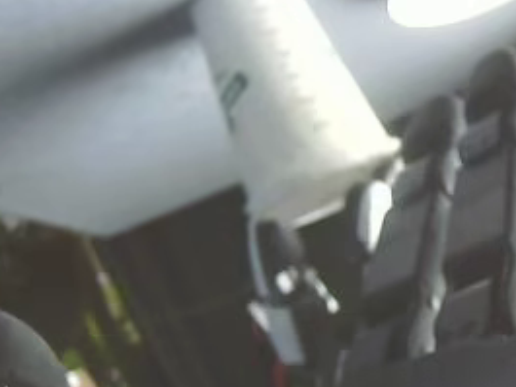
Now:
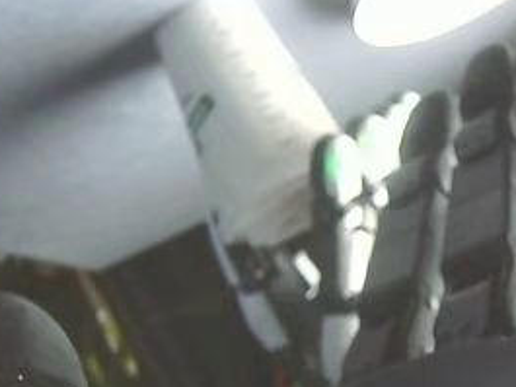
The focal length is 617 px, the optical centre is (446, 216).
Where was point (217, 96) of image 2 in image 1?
[250, 74]
